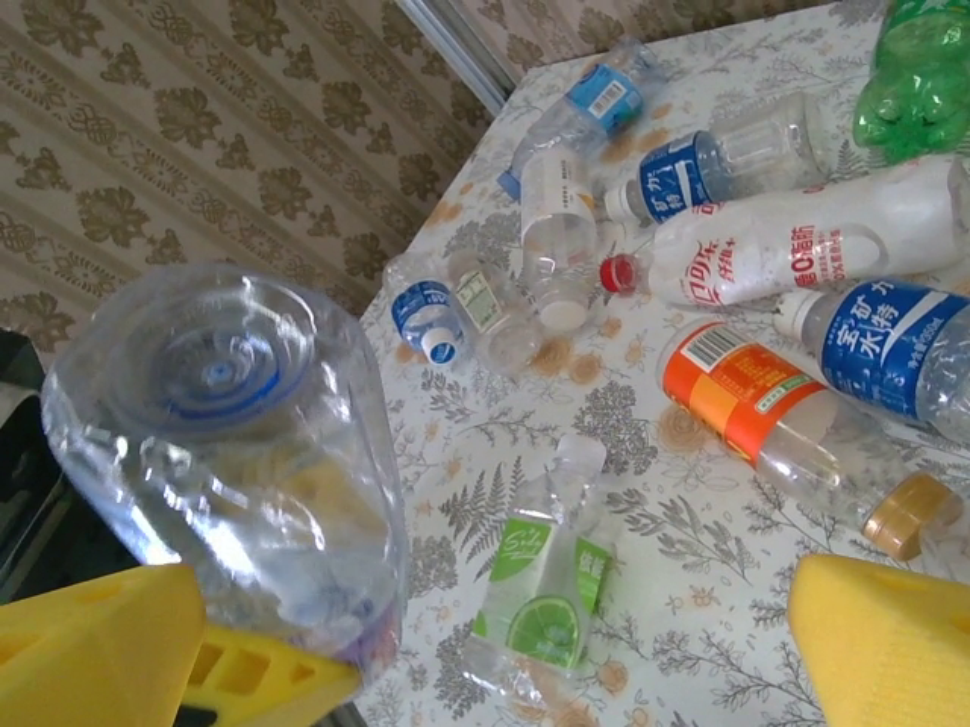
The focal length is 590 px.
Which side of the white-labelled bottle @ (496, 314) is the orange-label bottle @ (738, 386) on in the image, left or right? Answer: right
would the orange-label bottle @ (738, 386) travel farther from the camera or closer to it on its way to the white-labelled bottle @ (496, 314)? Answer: farther
